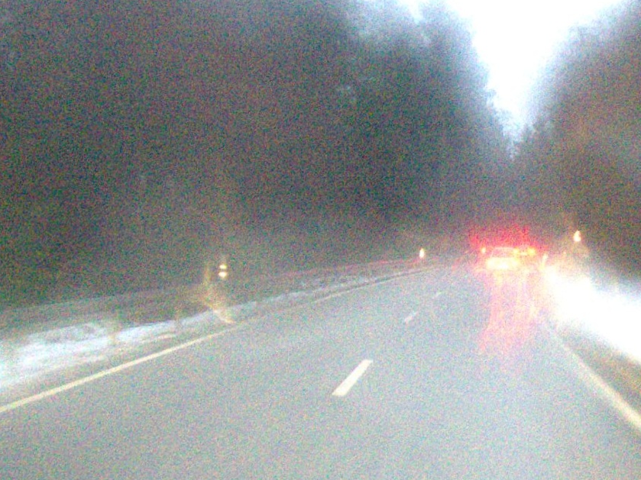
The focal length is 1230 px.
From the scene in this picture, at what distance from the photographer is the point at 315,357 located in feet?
57.5

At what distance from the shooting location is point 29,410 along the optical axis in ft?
39.9

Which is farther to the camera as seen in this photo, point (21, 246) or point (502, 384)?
point (21, 246)

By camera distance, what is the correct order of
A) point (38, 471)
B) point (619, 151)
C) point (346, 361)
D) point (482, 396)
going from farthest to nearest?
point (619, 151) → point (346, 361) → point (482, 396) → point (38, 471)

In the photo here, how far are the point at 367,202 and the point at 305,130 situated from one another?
20.6 m

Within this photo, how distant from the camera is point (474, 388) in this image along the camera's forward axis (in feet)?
45.7

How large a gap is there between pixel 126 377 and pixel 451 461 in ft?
22.9

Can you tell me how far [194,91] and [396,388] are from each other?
86.4 feet

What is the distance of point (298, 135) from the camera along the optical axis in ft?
192

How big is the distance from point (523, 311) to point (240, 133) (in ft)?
73.4

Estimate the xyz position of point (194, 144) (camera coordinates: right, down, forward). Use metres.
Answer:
(-4.30, -3.14, 43.33)

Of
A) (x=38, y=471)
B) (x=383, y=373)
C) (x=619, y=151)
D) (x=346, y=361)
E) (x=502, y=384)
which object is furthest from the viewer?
(x=619, y=151)

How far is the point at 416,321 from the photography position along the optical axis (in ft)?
85.2

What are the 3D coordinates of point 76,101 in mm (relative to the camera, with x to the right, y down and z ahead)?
(-6856, -3758, 35992)

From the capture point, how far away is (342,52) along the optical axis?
79470 mm

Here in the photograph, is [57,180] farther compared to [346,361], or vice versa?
[57,180]

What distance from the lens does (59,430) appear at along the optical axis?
1117cm

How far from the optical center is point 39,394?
43.3 feet

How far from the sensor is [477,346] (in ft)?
64.1

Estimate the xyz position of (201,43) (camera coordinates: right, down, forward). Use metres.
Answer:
(-4.03, -6.45, 43.04)

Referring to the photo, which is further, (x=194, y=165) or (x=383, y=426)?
(x=194, y=165)

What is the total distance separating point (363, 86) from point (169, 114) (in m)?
40.1

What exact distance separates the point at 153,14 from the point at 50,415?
85.9ft
